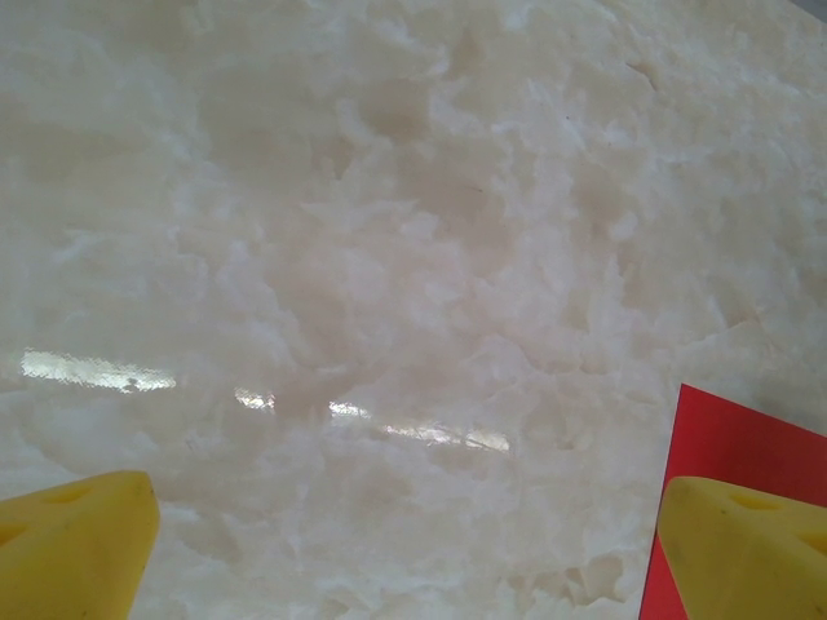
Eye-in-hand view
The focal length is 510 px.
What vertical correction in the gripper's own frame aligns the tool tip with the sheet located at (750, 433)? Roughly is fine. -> down by 15 cm
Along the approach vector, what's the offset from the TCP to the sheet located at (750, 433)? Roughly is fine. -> 20 cm
